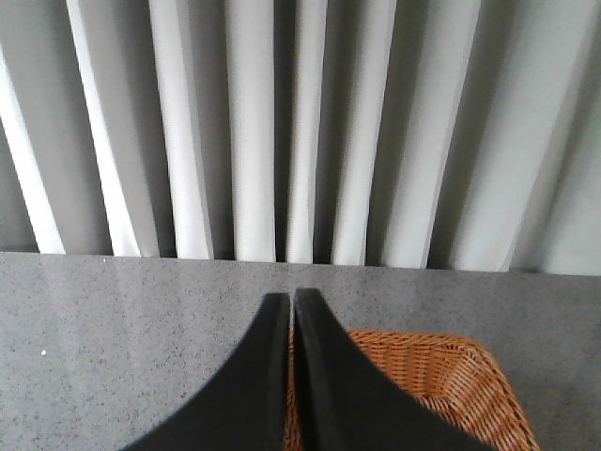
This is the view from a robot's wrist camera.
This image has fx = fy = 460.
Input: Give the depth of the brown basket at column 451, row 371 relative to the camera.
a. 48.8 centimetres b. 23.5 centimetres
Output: a.
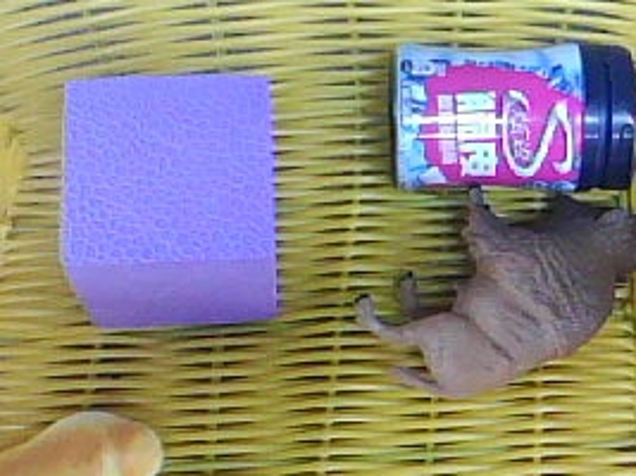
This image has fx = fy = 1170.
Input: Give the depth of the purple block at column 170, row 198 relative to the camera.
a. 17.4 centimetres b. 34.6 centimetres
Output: b.
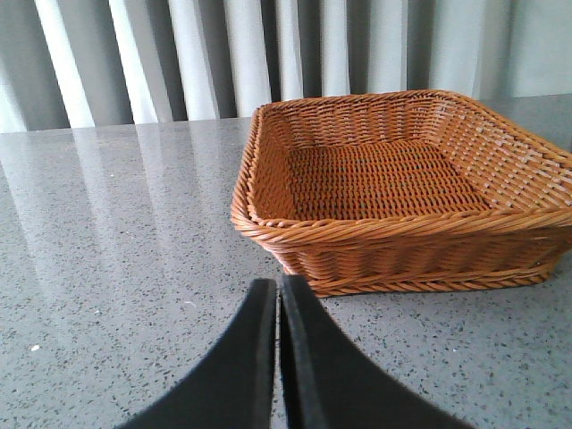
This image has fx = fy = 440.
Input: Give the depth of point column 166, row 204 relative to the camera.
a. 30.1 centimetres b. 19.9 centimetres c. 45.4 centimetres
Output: c.
